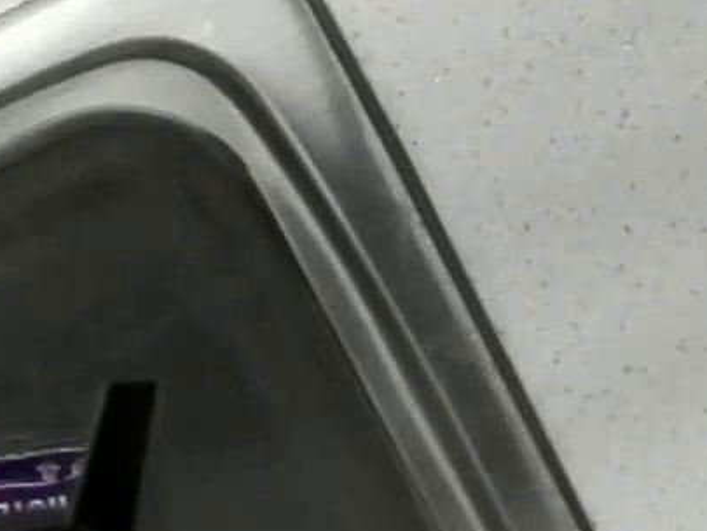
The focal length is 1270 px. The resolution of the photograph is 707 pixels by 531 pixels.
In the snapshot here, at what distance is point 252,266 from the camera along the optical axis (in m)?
0.57

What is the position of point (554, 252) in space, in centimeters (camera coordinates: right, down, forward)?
(7.1, -0.5, 46.0)

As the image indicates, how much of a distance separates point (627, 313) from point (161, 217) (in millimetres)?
208

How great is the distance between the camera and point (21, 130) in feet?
1.38

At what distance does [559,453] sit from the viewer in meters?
0.48

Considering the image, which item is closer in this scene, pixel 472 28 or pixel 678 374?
pixel 472 28

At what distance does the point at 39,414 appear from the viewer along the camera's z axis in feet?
1.90

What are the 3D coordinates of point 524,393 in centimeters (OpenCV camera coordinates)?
(6.2, 4.7, 47.5)

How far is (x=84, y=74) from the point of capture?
0.42 metres

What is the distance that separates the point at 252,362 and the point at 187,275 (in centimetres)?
5.2

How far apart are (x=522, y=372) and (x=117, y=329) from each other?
0.20 m

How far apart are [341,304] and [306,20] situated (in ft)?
0.33

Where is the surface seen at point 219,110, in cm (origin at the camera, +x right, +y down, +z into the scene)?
(-4.6, -5.2, 42.7)

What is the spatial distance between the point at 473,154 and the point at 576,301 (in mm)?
68

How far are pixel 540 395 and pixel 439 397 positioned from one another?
3.9cm

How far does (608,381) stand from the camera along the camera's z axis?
479 millimetres

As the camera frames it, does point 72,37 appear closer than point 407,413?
Yes

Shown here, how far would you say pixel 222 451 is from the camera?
600 millimetres

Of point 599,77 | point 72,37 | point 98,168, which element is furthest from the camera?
point 98,168

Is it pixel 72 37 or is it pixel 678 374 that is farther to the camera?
pixel 678 374

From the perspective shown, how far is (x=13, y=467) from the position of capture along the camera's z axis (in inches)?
22.64

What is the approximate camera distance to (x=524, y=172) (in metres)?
0.45

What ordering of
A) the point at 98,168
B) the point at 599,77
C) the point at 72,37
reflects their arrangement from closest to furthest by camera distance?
the point at 72,37 → the point at 599,77 → the point at 98,168
